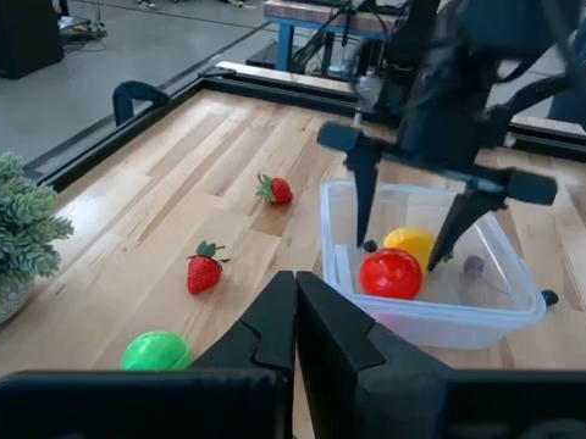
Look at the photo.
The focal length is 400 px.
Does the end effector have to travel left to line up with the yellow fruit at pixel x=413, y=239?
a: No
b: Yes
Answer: a
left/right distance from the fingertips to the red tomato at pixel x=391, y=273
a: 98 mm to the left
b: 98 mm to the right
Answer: b
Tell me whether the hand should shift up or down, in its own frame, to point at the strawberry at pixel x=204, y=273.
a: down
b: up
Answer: a
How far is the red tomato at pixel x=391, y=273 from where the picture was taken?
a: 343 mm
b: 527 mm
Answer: a
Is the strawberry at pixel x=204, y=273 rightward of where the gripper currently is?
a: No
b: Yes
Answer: a
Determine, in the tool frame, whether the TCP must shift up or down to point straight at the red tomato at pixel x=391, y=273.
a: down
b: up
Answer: a
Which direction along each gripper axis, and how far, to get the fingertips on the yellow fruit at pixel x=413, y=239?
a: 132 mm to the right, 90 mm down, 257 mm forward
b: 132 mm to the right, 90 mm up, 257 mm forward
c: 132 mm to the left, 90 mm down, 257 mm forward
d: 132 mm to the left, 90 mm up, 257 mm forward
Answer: a
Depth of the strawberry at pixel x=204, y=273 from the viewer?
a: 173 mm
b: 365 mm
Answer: b
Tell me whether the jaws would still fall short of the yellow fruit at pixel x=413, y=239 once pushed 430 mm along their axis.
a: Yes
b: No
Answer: b
